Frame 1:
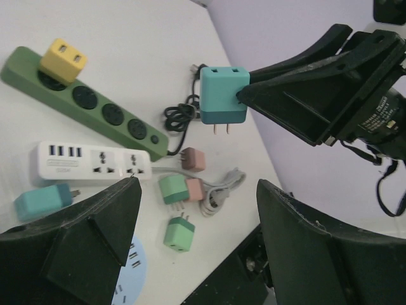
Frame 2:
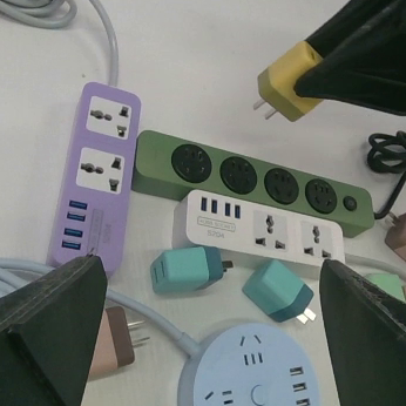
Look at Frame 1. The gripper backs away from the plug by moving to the right.
